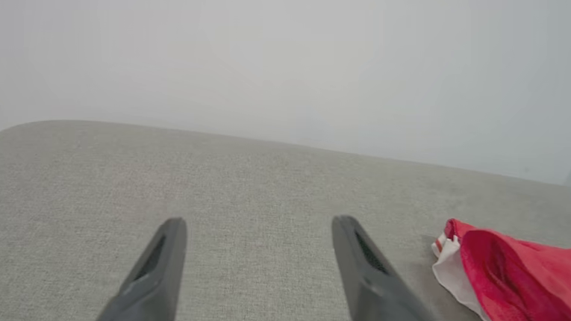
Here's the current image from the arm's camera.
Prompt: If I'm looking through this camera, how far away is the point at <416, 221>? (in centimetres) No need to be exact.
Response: About 35 centimetres.

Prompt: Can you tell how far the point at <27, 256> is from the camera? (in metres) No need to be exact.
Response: Around 0.25 metres.

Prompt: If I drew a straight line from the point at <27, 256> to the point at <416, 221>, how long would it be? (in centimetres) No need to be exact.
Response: My estimate is 33 centimetres.

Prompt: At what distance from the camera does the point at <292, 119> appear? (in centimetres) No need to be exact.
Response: The camera is 66 centimetres from the point at <292, 119>.

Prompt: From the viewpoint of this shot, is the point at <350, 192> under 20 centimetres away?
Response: No.

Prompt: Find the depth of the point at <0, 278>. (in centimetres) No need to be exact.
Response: Around 23 centimetres.

